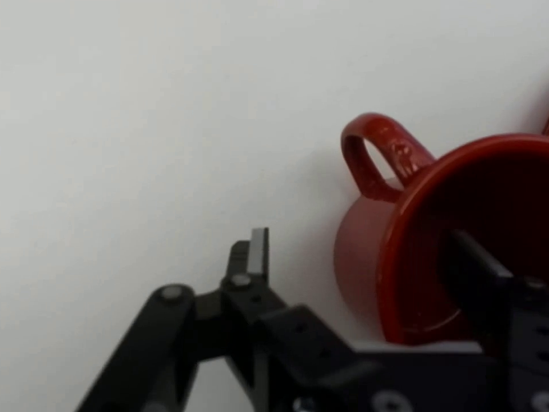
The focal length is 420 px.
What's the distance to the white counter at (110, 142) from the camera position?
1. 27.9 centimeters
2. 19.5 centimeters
2
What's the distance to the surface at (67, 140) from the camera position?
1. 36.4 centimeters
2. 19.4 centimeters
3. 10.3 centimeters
2
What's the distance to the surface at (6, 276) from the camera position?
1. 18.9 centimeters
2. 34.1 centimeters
1
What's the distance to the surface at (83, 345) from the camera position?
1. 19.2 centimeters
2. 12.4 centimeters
1
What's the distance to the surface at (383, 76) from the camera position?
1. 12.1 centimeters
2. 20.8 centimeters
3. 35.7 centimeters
2
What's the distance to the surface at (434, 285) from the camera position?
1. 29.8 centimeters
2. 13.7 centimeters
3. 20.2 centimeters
3
